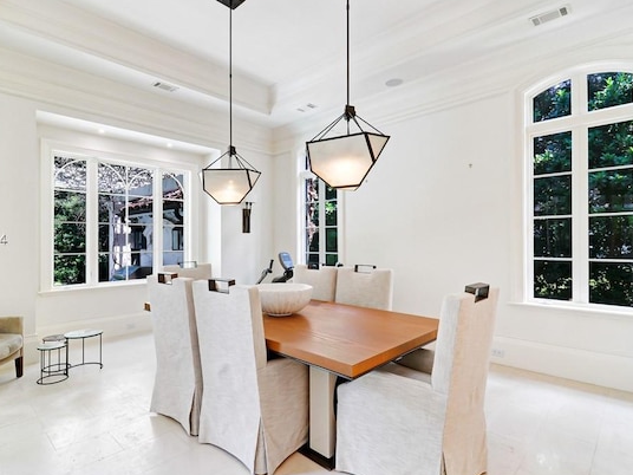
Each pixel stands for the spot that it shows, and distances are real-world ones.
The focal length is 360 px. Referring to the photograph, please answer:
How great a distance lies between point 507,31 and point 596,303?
2.69 meters

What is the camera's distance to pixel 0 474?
1887 millimetres

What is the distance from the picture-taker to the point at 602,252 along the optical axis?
355cm

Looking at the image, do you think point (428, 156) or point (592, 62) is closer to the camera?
point (592, 62)

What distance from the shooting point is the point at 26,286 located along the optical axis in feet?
12.1

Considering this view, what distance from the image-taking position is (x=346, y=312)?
2794 millimetres

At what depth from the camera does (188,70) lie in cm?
442

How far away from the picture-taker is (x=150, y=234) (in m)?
5.39

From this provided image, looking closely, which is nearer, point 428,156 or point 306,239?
point 428,156

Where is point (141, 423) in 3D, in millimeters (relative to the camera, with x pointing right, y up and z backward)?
(-1255, -1327, -2485)

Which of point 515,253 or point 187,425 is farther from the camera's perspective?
point 515,253

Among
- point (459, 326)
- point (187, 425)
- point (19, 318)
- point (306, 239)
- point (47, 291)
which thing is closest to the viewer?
point (459, 326)

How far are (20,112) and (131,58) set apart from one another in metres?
1.30

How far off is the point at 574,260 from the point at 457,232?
3.62 ft

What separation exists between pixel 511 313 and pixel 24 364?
16.8 ft

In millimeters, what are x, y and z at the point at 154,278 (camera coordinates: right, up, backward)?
(-1190, -298, -2562)

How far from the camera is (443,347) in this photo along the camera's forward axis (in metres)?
1.68

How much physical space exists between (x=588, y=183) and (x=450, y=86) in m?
1.76

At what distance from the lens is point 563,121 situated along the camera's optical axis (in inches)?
147

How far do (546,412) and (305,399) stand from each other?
192cm

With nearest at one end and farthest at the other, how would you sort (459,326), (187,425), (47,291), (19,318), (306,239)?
(459,326)
(187,425)
(19,318)
(47,291)
(306,239)

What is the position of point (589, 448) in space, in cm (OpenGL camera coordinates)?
(169, -131, -235)

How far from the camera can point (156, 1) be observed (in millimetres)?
3322
